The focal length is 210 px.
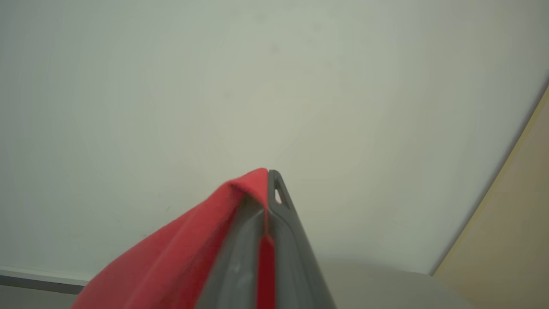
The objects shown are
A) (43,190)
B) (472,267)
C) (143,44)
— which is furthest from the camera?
(472,267)

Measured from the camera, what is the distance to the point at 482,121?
2.138 ft

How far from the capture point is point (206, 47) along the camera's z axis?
18.31 inches

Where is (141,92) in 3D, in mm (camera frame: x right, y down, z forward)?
(-304, -183, 471)

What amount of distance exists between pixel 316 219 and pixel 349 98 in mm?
381

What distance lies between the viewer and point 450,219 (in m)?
0.80

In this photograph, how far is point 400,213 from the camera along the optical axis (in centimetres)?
73.7

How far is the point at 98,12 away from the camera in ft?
1.31

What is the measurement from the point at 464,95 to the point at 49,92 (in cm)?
108.0

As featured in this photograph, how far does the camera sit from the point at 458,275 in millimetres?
716

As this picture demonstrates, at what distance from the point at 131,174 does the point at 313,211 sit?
0.52 m

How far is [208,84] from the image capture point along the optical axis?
0.49 meters

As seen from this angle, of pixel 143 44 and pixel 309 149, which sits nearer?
pixel 143 44

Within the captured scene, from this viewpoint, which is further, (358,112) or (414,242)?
(414,242)

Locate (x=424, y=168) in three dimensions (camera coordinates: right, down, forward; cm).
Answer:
(50.1, -1.0, 68.6)

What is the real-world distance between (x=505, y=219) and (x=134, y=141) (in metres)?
1.11

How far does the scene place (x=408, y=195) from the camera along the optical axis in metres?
0.72

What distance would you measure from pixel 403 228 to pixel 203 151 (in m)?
0.75

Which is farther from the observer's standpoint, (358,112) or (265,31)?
(358,112)

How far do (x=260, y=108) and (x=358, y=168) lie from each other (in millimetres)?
350

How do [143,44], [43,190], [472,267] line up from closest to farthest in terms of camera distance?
[143,44], [43,190], [472,267]

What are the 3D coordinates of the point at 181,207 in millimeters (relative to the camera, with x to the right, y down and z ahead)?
(-262, 100, 583)

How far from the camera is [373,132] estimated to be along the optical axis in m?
0.61
